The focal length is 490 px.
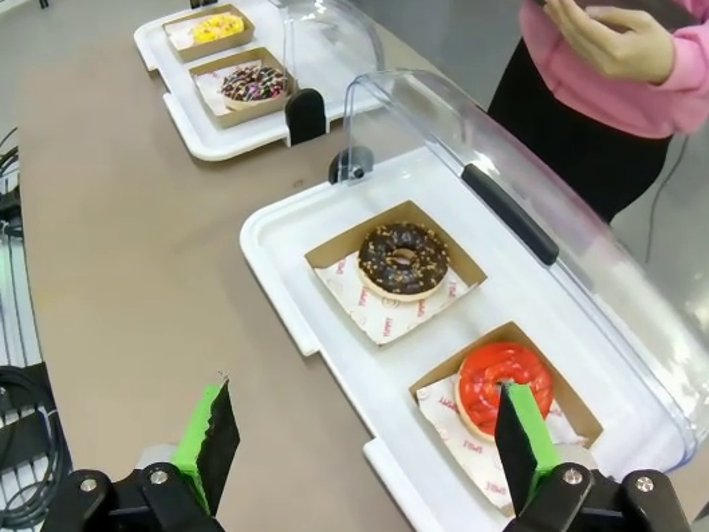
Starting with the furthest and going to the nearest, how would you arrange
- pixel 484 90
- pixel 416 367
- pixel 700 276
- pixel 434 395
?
pixel 484 90, pixel 700 276, pixel 416 367, pixel 434 395

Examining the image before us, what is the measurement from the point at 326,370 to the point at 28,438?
42.5 cm

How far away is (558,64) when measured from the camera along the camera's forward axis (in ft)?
2.288

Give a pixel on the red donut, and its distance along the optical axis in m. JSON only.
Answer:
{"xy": [489, 369], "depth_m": 0.420}

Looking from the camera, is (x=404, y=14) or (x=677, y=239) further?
(x=404, y=14)

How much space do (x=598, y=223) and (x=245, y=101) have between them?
488 millimetres

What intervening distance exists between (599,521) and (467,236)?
0.477 meters

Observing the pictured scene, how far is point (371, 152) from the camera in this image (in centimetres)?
53.5

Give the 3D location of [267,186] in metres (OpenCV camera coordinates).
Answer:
(-0.108, -0.097, 0.589)

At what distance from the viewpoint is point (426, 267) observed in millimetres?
490

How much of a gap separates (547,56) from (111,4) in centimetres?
330.8

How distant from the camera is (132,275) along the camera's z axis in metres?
0.508

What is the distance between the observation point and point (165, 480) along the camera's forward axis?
0.091 m

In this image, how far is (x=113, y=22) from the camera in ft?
8.735

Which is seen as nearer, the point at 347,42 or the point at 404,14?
the point at 347,42

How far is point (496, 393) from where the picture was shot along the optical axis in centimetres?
41.0

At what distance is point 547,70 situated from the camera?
73.2 centimetres

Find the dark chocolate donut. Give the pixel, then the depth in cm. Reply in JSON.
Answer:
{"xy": [402, 256], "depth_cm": 50.2}

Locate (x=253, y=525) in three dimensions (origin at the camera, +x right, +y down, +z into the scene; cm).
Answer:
(-8.6, 22.3, 37.0)
